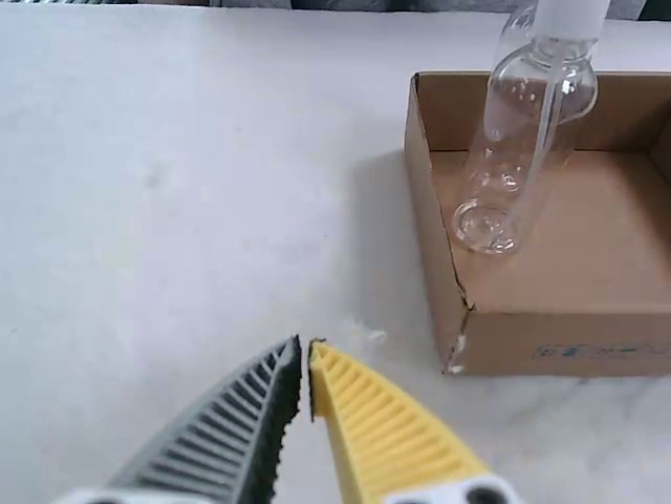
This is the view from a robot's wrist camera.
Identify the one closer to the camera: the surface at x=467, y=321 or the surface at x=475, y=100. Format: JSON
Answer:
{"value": "surface at x=467, y=321"}
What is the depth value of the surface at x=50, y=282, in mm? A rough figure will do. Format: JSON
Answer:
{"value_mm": 263}
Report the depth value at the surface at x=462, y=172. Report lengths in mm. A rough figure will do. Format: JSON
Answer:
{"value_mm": 297}
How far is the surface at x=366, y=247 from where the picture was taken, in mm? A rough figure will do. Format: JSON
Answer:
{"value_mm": 275}
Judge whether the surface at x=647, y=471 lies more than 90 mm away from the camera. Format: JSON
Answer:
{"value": true}
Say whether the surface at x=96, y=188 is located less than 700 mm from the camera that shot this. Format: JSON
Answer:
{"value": true}
